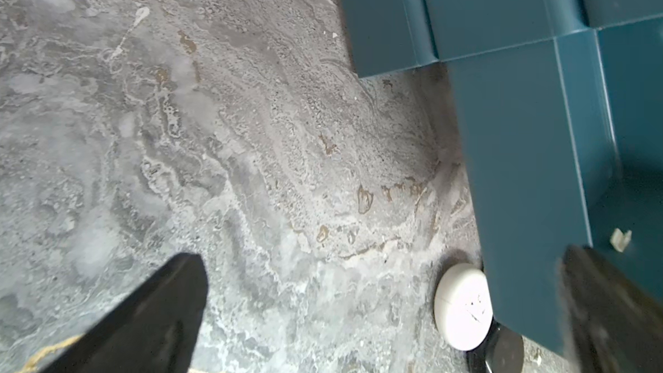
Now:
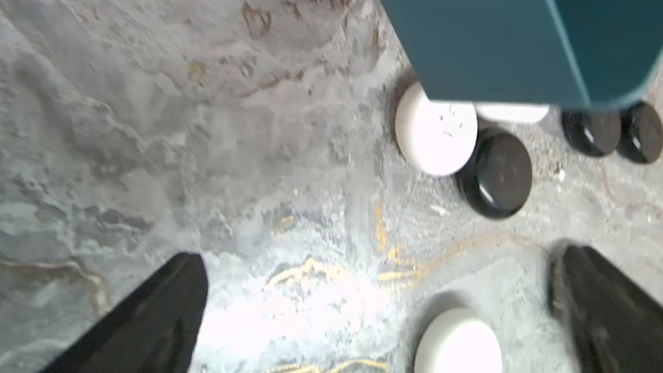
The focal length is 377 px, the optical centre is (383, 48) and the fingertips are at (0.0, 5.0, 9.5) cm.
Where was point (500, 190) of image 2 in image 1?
[500, 371]
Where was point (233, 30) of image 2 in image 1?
[350, 205]
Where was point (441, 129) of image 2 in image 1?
[470, 312]
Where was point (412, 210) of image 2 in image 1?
out of view
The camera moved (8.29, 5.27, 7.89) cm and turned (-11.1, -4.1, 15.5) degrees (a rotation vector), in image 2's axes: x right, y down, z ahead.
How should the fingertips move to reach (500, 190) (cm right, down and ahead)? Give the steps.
Same point in image 1: (500, 371)
Lens distortion: small
Without the rotation = (500, 371) rotated by (11.1, 4.1, -15.5) degrees = (580, 229)
Disparity in x = 580 - 500 = 80 px
Pixels from centre = 580 - 383 = 197 px
Depth = (focal length * move right - pixels from centre * move ahead) / disparity = (377 * 8.29 - 197 * 7.89) / 80 = (3125.33 - 1554.33) / 80 = 1571 / 80 = 19.6 cm
Right of the camera ~ 6.1 cm
Down from the camera ~ 6.9 cm
From the fingertips = (right, down, depth) - fingertips = (6.1, 6.9, 19.6) - (0.0, 5.0, 9.5) = (6.1, 1.9, 10.1) cm
If I closed now, would that point be between the fingertips? no
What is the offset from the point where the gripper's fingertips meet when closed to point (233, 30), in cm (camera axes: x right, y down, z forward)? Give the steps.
Same point in image 1: (350, 205)
Lens distortion: small
Without the rotation = (350, 205) rotated by (11.1, 4.1, -15.5) degrees = (409, 125)
Disparity in x = 409 - 233 = 176 px
Pixels from centre = 409 - 383 = 26 px
Depth = (focal length * move right - pixels from centre * move ahead) / disparity = (377 * 8.29 - 26 * 7.89) / 176 = (3125.33 - 205.14) / 176 = 2920.19 / 176 = 16.6 cm
Right of the camera = (x - centre x) * depth / focal length = (233 - 383) * 16.6 / 377 = -6.6 cm
Down from the camera = (y - centre y) * depth / focal length = (30 - 48) * 16.6 / 377 = -0.8 cm
From the fingertips = (right, down, depth) - fingertips = (-6.6, -0.8, 16.6) - (0.0, 5.0, 9.5) = (-6.6, -5.8, 7.1) cm
If I closed now, would that point be between the fingertips? no
